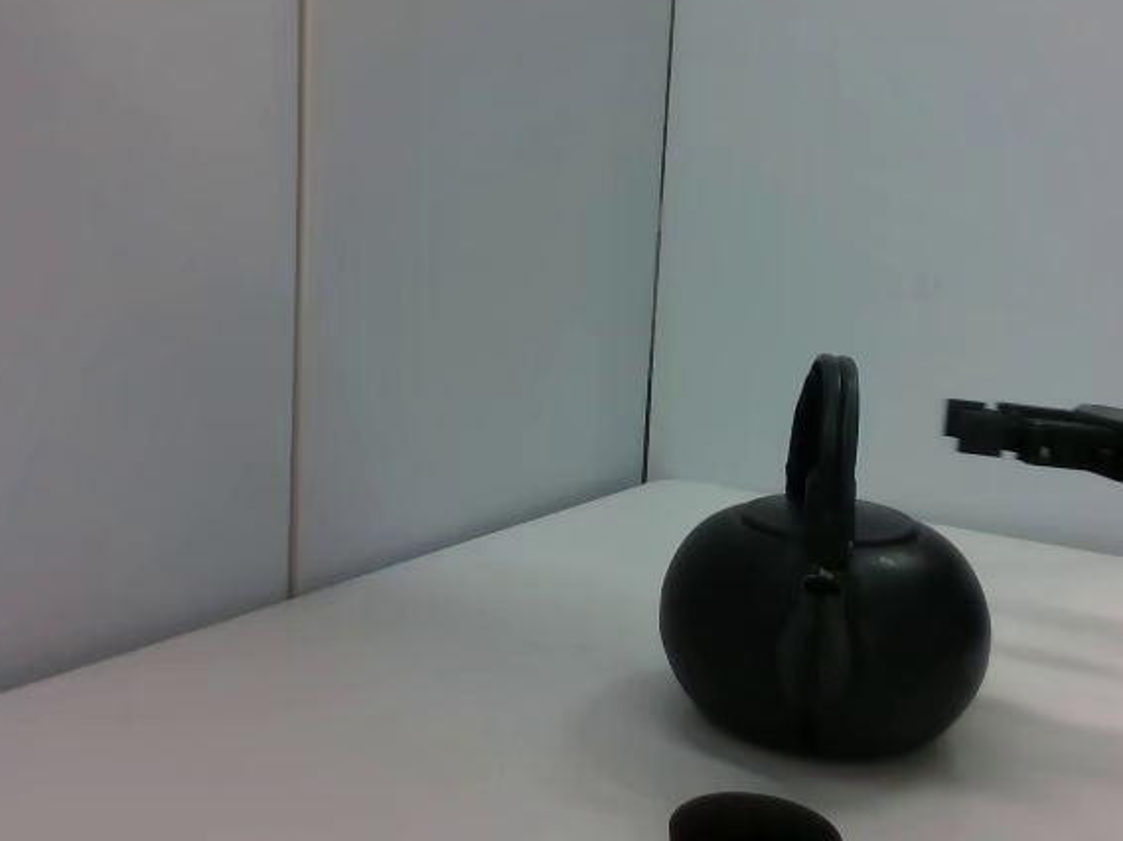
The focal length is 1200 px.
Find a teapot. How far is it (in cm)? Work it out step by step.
Location: (825, 636)
Edge pixels: (671, 666), (921, 523)
Size in the image = √((921 - 671)² + (666 - 523)²) = 288 px
Physical size ≈ 11.7 cm
Distance = focal length · physical size / size in the image = 1200 · 11.7 / 288 = 48.8 cm
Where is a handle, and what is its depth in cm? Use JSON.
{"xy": [822, 437], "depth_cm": 45.8}
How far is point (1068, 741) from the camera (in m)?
0.507
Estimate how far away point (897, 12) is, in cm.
88.0
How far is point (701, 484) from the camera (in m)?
0.991
